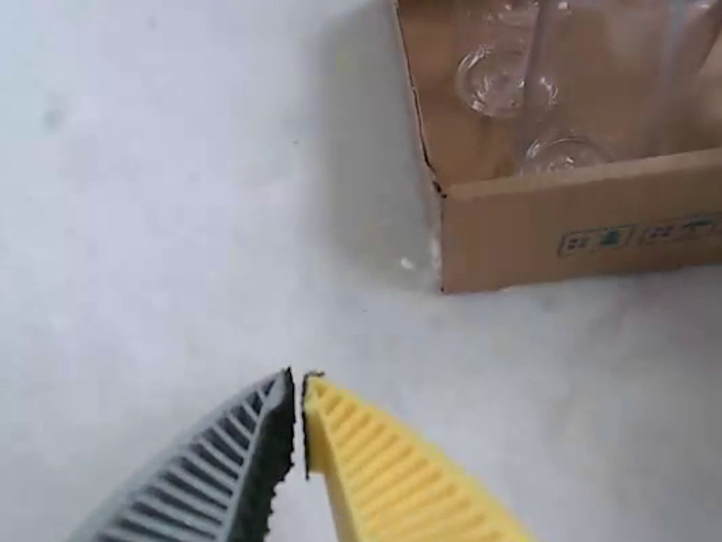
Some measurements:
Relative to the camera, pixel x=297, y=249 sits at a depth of 0.212 metres.
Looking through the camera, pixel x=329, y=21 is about 0.269 metres away.
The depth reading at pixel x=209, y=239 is 0.219 metres.
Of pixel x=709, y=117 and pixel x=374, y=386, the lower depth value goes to pixel x=374, y=386.
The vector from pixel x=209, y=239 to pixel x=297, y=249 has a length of 0.034 metres.
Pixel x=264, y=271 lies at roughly 0.209 metres from the camera.
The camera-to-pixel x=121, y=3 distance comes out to 0.294 metres.
